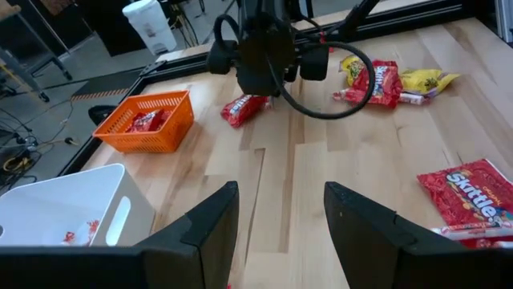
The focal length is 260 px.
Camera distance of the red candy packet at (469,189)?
around 0.246 m
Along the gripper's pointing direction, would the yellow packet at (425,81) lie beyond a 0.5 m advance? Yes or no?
no
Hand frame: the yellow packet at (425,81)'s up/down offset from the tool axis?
up by 0.019 m
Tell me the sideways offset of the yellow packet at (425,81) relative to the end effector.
right by 0.220 m
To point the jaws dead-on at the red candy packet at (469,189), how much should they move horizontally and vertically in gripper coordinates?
right by 0.191 m / down by 0.067 m
